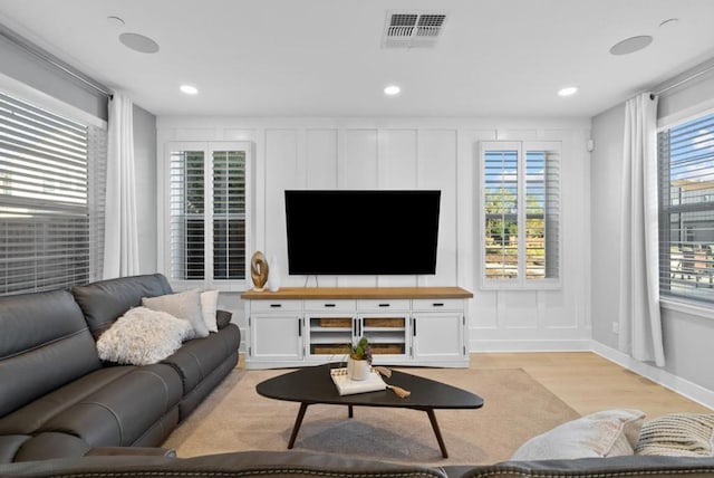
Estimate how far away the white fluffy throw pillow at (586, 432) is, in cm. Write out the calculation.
Opposite edges: (515, 450), (637, 443)
Actual size ≈ 29.0 cm
Apparent size = sqrt((637 - 515)^2 + (450 - 443)^2) = 122 px
Focal length ≈ 400 px
Distance from the camera = focal length * actual size / apparent size = 400 * 29.0 / 122 = 95.1 cm
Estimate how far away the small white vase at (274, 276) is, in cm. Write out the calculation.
Opposite edges: (274, 255), (274, 291)
Actual size ≈ 38.0 cm
Apparent size = 291 - 255 = 36 px
Distance from the camera = focal length * actual size / apparent size = 400 * 38.0 / 36 = 422.2 cm
